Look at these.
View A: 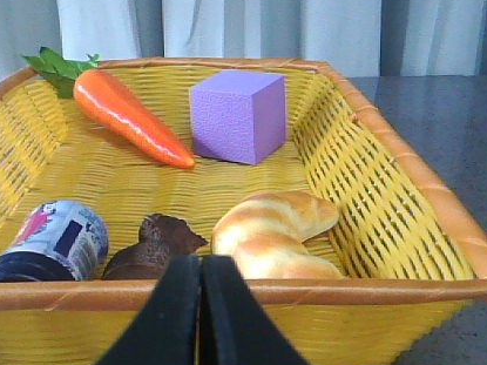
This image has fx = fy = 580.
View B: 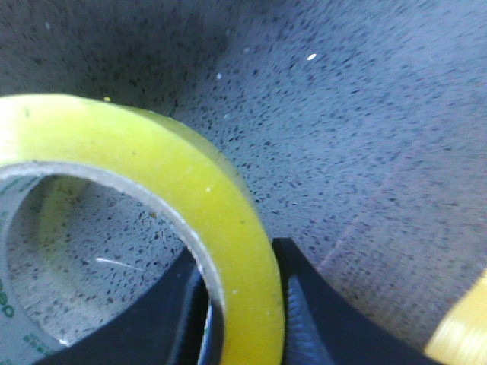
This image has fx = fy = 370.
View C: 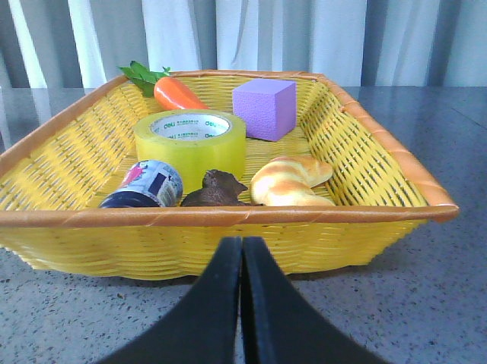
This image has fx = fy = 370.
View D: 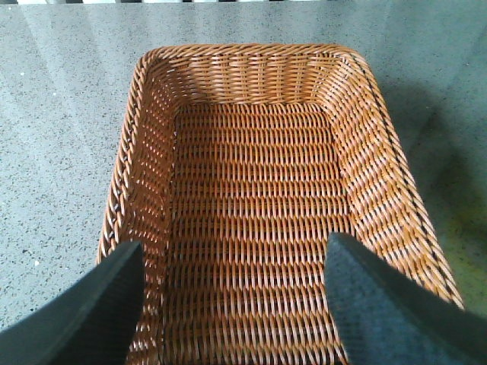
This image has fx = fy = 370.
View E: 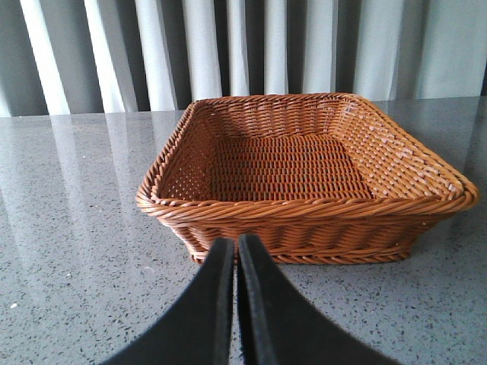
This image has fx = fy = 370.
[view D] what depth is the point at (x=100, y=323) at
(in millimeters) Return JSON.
{"estimate_mm": 80}
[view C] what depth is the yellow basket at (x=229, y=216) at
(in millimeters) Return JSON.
{"estimate_mm": 198}
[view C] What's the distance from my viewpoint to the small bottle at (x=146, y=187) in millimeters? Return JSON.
{"estimate_mm": 261}
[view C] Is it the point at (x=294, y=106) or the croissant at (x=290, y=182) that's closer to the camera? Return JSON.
{"estimate": "croissant at (x=290, y=182)"}
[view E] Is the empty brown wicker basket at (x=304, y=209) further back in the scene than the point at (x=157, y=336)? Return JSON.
{"estimate": true}
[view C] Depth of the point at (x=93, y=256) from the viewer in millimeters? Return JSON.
{"estimate_mm": 231}
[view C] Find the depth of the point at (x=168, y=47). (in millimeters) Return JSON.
{"estimate_mm": 720}
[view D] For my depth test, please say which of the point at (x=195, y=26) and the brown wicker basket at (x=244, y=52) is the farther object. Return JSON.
{"estimate": "point at (x=195, y=26)"}
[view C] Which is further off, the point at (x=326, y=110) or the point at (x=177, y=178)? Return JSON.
{"estimate": "point at (x=326, y=110)"}
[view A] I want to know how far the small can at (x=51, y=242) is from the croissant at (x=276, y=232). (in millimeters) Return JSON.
{"estimate_mm": 111}
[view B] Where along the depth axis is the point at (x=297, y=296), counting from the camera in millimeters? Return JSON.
{"estimate_mm": 79}
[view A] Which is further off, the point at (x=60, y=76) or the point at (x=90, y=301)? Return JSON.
{"estimate": "point at (x=60, y=76)"}
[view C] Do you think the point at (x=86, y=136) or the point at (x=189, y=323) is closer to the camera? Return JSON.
{"estimate": "point at (x=189, y=323)"}
